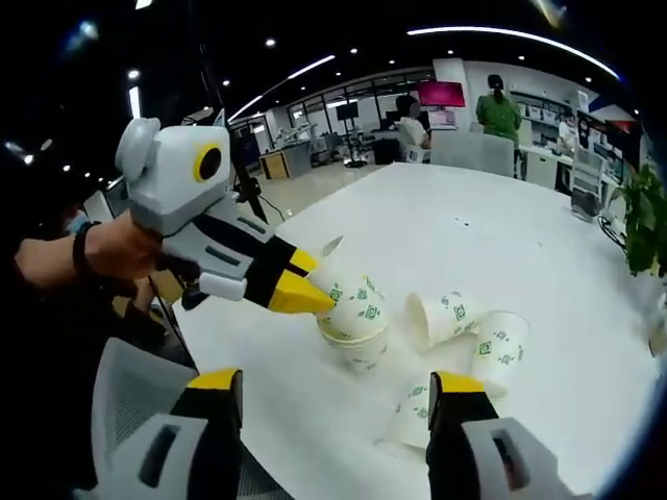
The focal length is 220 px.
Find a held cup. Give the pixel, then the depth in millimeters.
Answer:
[352,318], 179 millimeters

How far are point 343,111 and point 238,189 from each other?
3966 mm

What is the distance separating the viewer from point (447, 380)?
85mm

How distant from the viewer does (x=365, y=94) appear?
4.303 metres

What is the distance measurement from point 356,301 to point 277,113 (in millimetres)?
6972

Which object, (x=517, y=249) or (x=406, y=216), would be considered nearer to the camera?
(x=517, y=249)

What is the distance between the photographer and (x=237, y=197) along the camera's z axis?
1.705 feet

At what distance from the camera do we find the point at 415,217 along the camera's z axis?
0.537m

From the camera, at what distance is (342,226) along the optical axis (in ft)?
1.883

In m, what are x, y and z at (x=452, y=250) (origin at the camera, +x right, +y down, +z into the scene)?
(0.240, -0.036, 0.399)

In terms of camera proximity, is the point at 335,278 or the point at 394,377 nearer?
the point at 335,278

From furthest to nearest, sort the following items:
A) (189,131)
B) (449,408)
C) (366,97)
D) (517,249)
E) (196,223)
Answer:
1. (366,97)
2. (517,249)
3. (196,223)
4. (189,131)
5. (449,408)

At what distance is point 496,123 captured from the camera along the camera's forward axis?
132.2cm

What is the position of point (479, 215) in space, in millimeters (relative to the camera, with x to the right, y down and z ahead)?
(393, -144, 487)

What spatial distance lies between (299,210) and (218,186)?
112.07 inches

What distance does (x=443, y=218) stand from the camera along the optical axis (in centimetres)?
50.8

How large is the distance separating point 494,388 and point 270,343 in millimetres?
310

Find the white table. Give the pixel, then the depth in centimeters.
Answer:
[417, 224], 50.7 centimeters

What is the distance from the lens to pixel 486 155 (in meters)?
0.746
